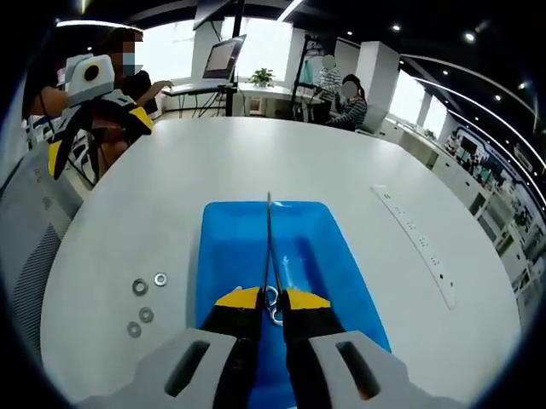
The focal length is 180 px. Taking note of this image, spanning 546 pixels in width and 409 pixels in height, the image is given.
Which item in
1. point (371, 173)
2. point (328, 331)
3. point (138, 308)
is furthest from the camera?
point (371, 173)

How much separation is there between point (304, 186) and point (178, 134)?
38.2cm

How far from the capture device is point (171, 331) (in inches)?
4.32

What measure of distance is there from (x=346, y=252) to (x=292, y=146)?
351mm

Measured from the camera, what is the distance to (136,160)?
0.301 meters

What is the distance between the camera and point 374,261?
0.199 meters

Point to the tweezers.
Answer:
(271, 252)

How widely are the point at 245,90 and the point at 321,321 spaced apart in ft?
7.084

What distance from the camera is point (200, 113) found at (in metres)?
3.231

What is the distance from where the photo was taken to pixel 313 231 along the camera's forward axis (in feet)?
0.633

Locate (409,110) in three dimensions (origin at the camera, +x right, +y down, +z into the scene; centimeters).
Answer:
(381.5, -276.8, 344.6)

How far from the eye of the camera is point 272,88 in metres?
2.396

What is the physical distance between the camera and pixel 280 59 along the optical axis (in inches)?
119.08

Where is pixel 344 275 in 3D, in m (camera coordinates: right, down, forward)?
(0.060, 0.058, 0.139)

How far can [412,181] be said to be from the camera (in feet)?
1.422

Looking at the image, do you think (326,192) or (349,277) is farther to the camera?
(326,192)

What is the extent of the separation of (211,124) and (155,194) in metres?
0.369

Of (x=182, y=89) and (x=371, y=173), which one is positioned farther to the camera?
(x=182, y=89)
